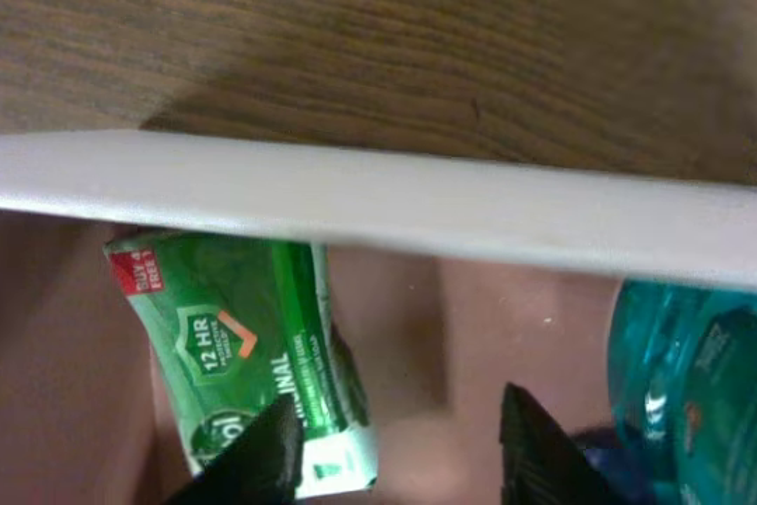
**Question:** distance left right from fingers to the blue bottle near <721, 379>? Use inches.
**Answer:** 3in right

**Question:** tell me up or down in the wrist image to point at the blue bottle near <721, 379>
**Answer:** up

